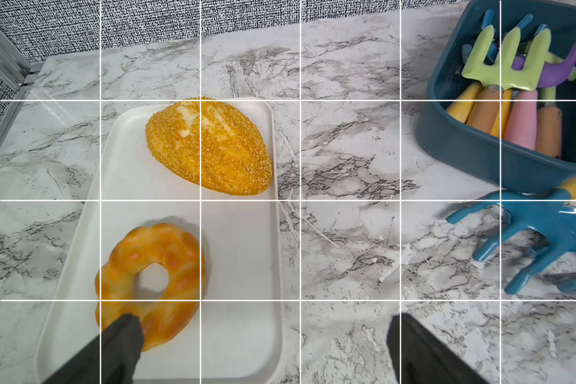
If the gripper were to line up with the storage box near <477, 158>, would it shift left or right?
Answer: right
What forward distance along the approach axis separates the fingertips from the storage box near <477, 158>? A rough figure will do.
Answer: 18 centimetres
